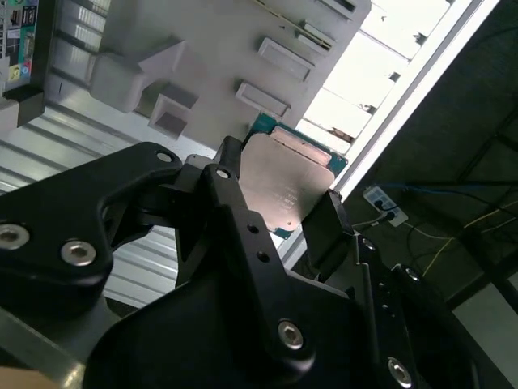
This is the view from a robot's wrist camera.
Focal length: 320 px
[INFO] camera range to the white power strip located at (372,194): 132.6 centimetres
